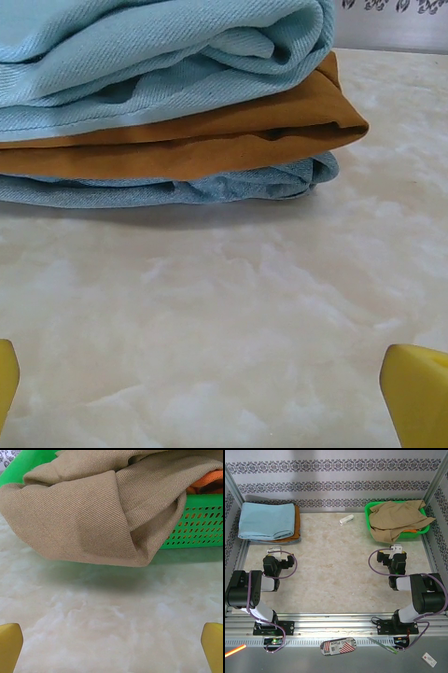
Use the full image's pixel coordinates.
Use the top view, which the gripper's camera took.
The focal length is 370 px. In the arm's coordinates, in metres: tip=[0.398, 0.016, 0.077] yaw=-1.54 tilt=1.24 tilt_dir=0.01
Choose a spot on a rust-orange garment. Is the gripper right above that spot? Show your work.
Rust-orange garment: at (212, 140)
Where the gripper would land: (184, 434)
Error right in the picture ≈ 0.005 m
Error up in the picture ≈ 0.102 m
Picture right, in the arm's axes = (cos(yaw), sin(yaw)) = (cos(-1.54), sin(-1.54)) = (0.031, -1.000)
Picture up, in the arm's axes = (-sin(yaw), cos(yaw)) = (1.000, 0.031)
Move = error right · picture right + error up · picture up = 0.005 · (0.031, -1.000) + 0.102 · (1.000, 0.031) = (0.102, -0.002) m
New position = tip + move = (0.398, 0.016) + (0.102, -0.002) = (0.500, 0.014) m
Distance to move = √(0.102² + (-0.002)²) = 0.102 m
Lined up (within 0.02 m)? 0.102 ≥ 0.02, so no
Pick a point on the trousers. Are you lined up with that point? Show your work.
Trousers: at (110, 47)
Where the gripper would land: (184, 434)
Error right in the picture ≈ -0.038 m
Error up in the picture ≈ 0.103 m
Picture right, in the arm's axes = (cos(yaw), sin(yaw)) = (cos(-1.54), sin(-1.54)) = (0.031, -1.000)
Picture up, in the arm's axes = (-sin(yaw), cos(yaw)) = (1.000, 0.031)
Move = error right · picture right + error up · picture up = -0.038 · (0.031, -1.000) + 0.103 · (1.000, 0.031) = (0.102, 0.041) m
New position = tip + move = (0.398, 0.016) + (0.102, 0.041) = (0.500, 0.057) m
Distance to move = √(0.102² + 0.041²) = 0.110 m
Lined up (within 0.02 m)? 0.110 ≥ 0.02, so no
